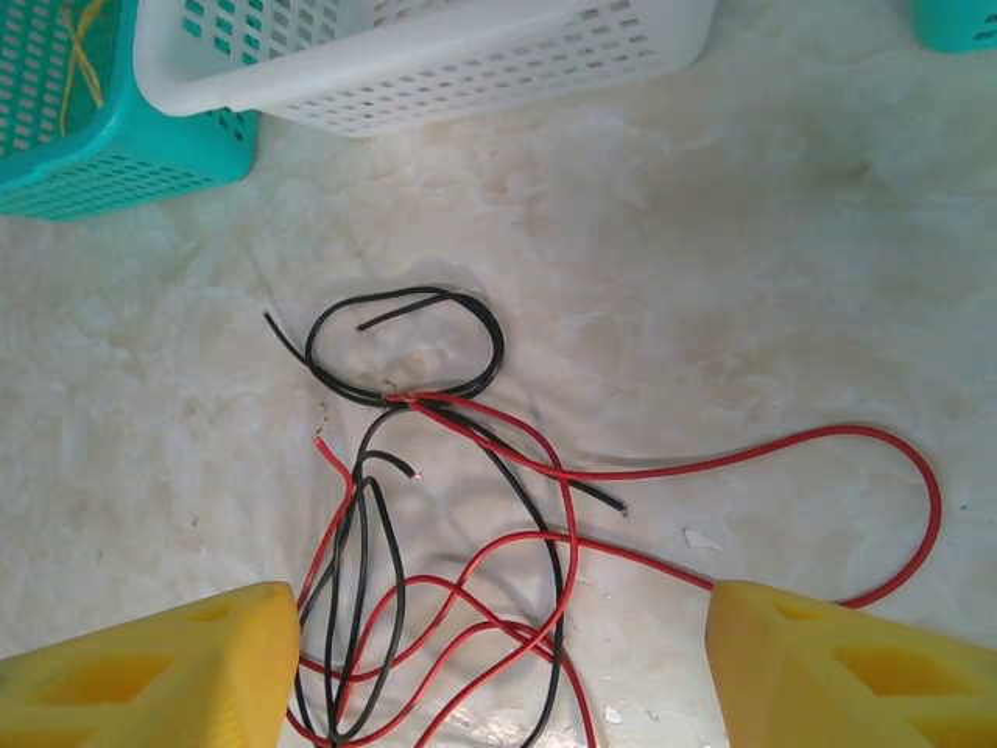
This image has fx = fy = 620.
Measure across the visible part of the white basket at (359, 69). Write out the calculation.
Actual span ~ 23.2 cm
Edge pixels: (136, 68), (676, 68)
Span in pixels = 676 - 136 = 540 px
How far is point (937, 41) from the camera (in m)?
0.219
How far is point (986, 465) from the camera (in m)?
0.204
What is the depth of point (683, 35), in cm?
23.1
